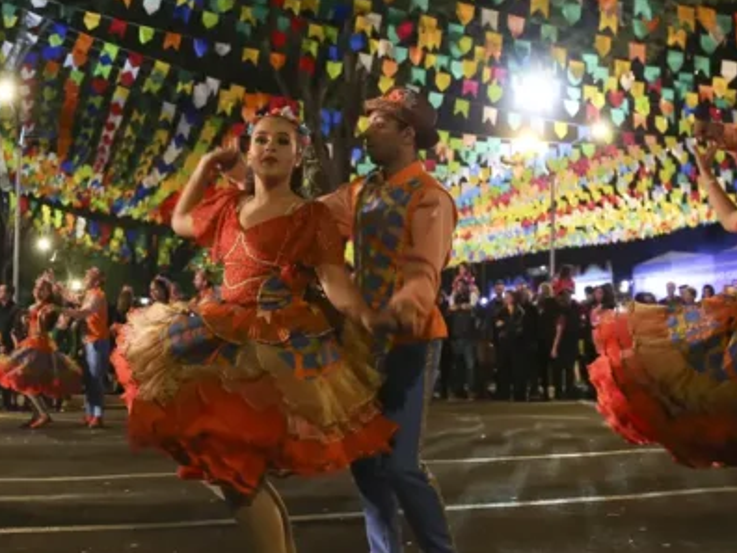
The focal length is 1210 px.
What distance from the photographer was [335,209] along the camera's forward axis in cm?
484

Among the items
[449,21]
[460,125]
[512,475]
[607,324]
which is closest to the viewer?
[607,324]

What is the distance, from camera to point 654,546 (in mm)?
6379

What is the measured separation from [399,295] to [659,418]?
5.14 feet

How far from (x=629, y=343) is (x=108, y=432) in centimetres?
900

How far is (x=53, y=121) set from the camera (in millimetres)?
28577

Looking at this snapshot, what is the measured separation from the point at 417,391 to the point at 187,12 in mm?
14685

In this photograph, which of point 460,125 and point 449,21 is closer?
point 449,21

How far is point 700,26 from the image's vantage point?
1814 cm

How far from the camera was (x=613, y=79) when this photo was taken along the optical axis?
1973 cm

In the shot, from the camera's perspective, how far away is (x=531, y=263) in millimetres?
42656

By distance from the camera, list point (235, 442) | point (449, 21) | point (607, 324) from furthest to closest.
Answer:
point (449, 21)
point (607, 324)
point (235, 442)

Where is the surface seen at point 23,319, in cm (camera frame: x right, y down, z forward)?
(-499, 62, 1715)

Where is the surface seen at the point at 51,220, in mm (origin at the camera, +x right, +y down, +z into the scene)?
(-10372, -1826, 38815)

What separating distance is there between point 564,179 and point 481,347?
12.5m

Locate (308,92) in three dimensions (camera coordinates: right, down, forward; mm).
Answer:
(-894, -2716, 17774)

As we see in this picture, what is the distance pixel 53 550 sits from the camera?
20.0 ft

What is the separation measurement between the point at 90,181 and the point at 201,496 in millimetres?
26386

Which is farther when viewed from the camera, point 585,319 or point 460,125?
point 460,125

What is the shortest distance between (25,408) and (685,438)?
1411cm

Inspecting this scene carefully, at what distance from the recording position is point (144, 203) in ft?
116

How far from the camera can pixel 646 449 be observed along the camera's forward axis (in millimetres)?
11242

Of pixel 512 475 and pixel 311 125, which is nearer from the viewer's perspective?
pixel 512 475
